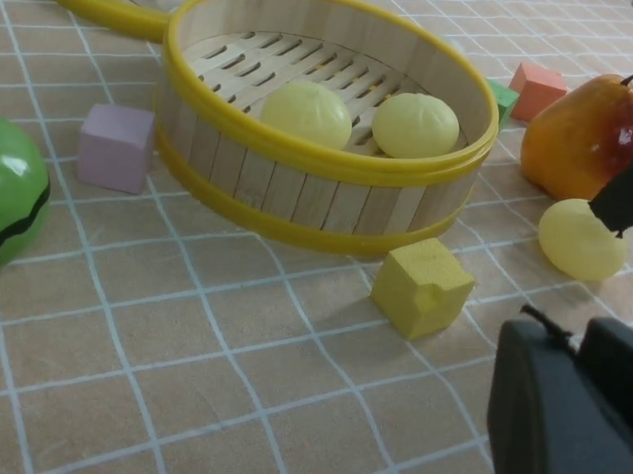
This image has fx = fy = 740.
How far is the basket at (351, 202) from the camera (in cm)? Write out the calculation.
Real size ≈ 19.0 cm
Edges: (167, 73), (477, 170)
Size in the image = √((477 - 167)² + (170 - 73)²) = 325 px
Depth = focal length × real size / size in the image = 740 × 19.0 / 325 = 43.3 cm
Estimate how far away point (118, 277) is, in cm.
37.4
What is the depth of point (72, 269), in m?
0.37
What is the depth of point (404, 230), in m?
0.43
